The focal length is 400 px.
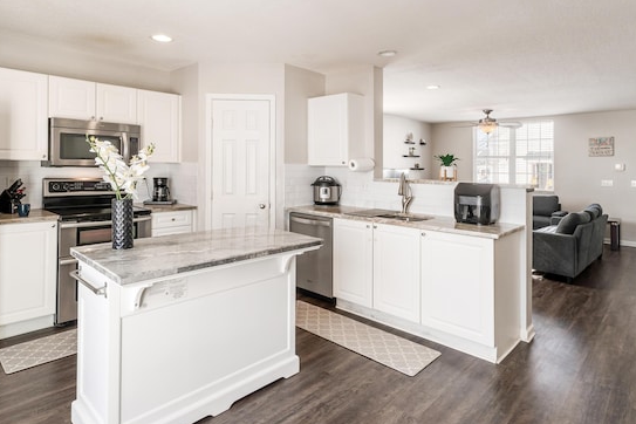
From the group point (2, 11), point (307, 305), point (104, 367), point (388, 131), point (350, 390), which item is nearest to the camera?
point (104, 367)

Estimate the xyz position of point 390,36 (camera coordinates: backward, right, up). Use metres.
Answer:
(-3.42, 0.62, 1.49)

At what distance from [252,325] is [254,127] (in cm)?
246

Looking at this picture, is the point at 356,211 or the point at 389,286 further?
the point at 356,211

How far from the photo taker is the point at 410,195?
3921mm

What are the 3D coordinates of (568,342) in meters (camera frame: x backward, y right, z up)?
(-3.14, 1.98, -1.03)

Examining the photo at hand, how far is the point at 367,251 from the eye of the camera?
3.60m

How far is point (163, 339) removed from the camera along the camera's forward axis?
6.57 ft

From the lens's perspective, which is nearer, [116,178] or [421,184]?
[116,178]

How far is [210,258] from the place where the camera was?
2002 mm

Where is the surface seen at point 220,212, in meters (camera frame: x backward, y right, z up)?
(-4.26, -1.02, -0.01)

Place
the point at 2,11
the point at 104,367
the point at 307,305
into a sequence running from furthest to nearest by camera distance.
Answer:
the point at 307,305
the point at 2,11
the point at 104,367

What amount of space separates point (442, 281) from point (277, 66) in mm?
2761

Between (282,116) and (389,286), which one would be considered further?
(282,116)

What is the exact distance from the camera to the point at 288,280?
257cm

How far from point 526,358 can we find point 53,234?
3764 millimetres

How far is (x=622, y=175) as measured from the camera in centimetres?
714

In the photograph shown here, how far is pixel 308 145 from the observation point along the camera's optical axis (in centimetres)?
455

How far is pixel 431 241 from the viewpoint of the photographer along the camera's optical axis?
3097 millimetres

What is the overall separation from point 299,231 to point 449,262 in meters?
1.73

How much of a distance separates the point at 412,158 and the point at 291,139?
5.22 metres

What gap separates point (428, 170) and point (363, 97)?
5.78m

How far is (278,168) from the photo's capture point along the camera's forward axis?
432cm
